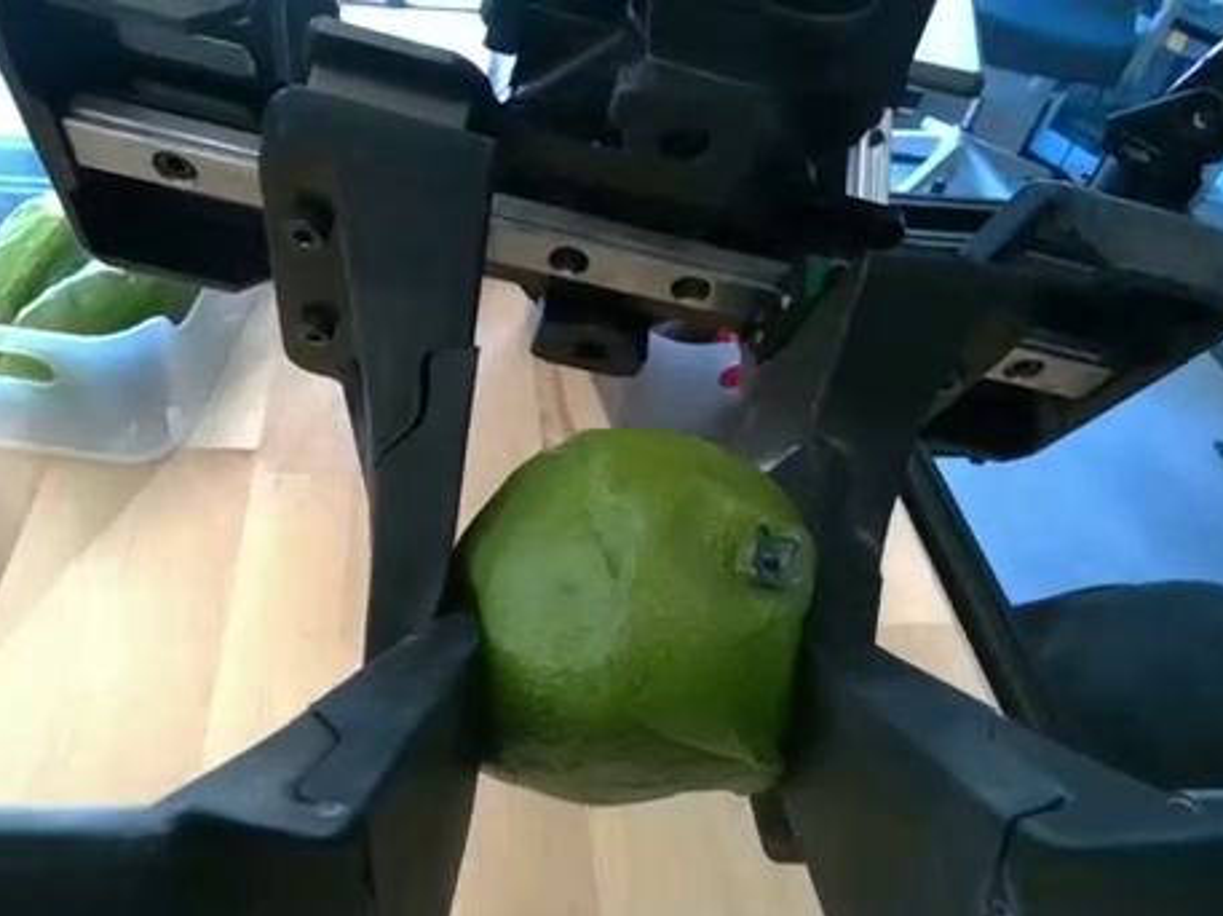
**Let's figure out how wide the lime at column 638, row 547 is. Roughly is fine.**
0.04 m.

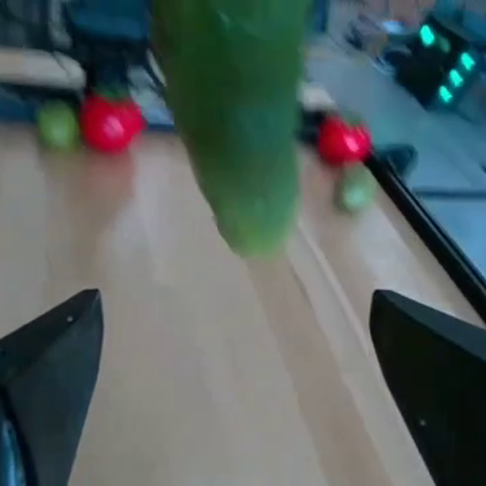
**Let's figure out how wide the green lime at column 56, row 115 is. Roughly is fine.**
0.04 m.

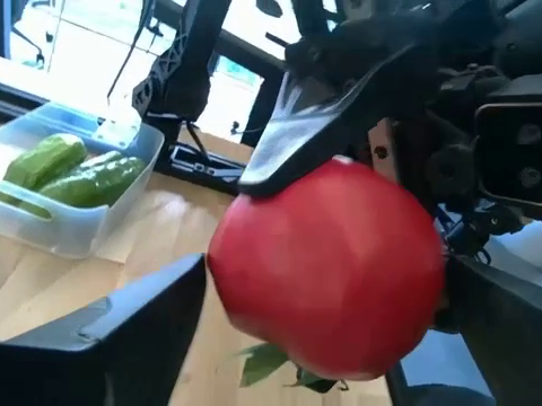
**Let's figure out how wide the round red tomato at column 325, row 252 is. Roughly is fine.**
0.06 m.

